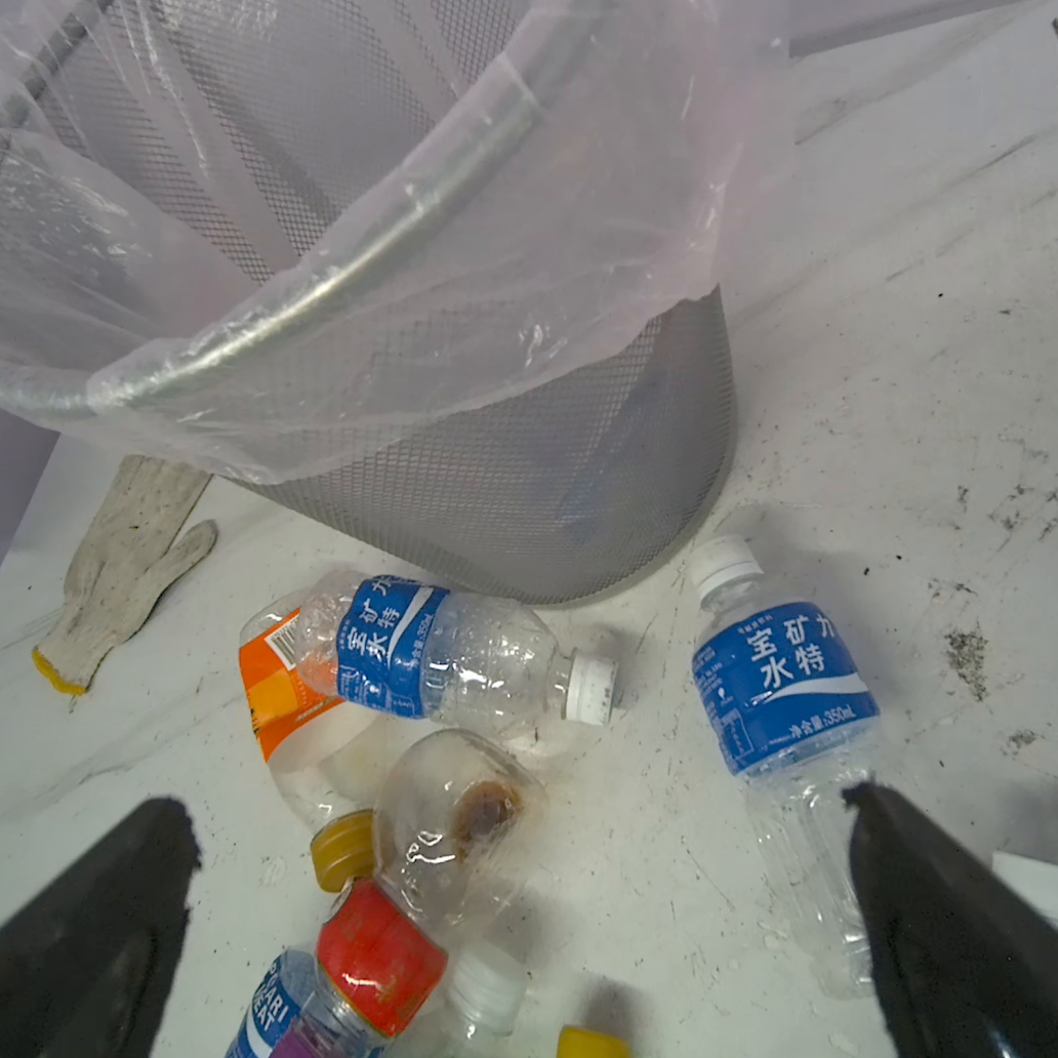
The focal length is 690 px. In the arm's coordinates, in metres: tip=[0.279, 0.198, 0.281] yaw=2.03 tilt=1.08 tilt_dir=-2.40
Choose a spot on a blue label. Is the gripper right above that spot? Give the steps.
Blue label: at (778, 676)
Where the gripper would land: (779, 858)
Error right in the picture ≈ 0.019 m
Error up in the picture ≈ 0.058 m
Picture right, in the arm's axes = (cos(yaw), sin(yaw)) = (cos(2.03), sin(2.03)) = (-0.443, 0.896)
Picture up, in the arm's axes = (-sin(yaw), cos(yaw)) = (-0.896, -0.443)
Move = error right · picture right + error up · picture up = 0.019 · (-0.443, 0.896) + 0.058 · (-0.896, -0.443) = (-0.060, -0.009) m
Goal = tip + move = (0.279, 0.198) + (-0.060, -0.009) = (0.219, 0.189) m
Length of the move = √((-0.060)² + (-0.009)²) = 0.061 m
Lined up (within 0.02 m)? 0.061 ≥ 0.02, so no
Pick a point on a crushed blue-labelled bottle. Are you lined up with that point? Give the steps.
Crushed blue-labelled bottle: at (402, 646)
Where the gripper would land: (779, 858)
Error right in the picture ≈ -0.149 m
Error up in the picture ≈ 0.086 m
Picture right, in the arm's axes = (cos(yaw), sin(yaw)) = (cos(2.03), sin(2.03)) = (-0.443, 0.896)
Picture up, in the arm's axes = (-sin(yaw), cos(yaw)) = (-0.896, -0.443)
Move = error right · picture right + error up · picture up = -0.149 · (-0.443, 0.896) + 0.086 · (-0.896, -0.443) = (-0.011, -0.172) m
Goal = tip + move = (0.279, 0.198) + (-0.011, -0.172) = (0.268, 0.026) m
Length of the move = √((-0.011)² + (-0.172)²) = 0.172 m
Lined up (within 0.02 m)? 0.172 ≥ 0.02, so no
